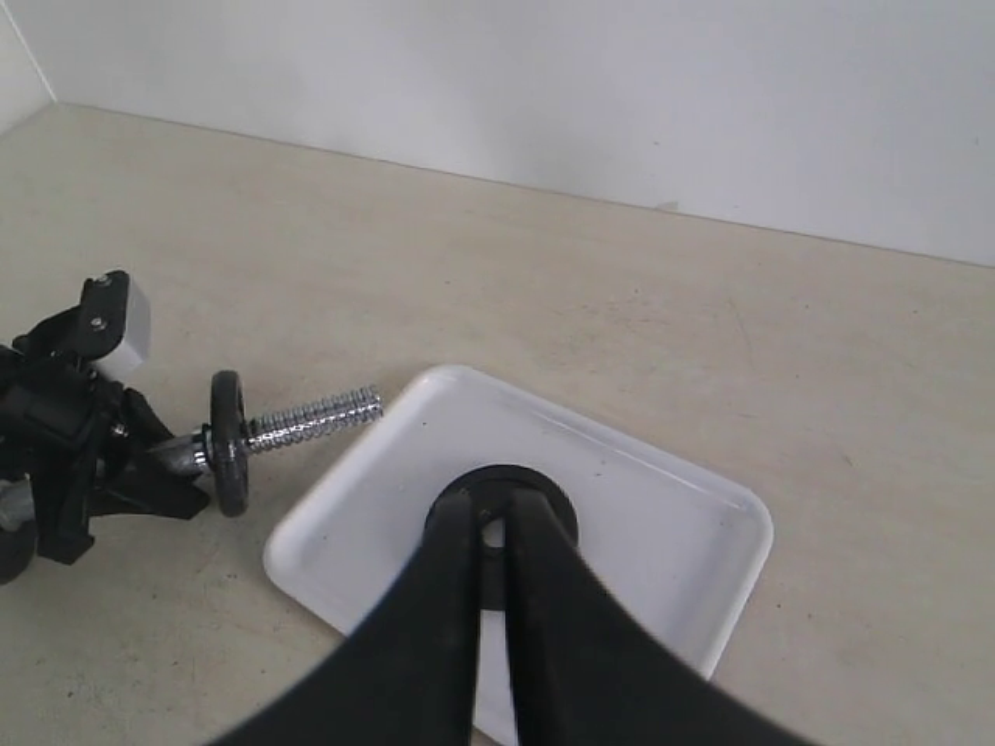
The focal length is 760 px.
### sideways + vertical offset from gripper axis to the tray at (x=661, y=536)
right by 10.1 cm, down by 19.6 cm

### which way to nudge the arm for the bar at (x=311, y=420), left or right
left

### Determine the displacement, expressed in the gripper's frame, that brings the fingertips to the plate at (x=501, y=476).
right by 0.6 cm, down by 17.7 cm, forward by 32.3 cm

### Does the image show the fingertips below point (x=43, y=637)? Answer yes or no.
no

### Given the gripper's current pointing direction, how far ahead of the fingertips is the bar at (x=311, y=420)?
34.5 cm

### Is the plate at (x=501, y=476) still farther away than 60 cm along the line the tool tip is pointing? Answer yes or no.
no

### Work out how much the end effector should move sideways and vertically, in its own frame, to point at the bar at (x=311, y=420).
left by 11.6 cm, down by 14.7 cm

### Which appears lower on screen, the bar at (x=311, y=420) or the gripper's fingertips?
the gripper's fingertips

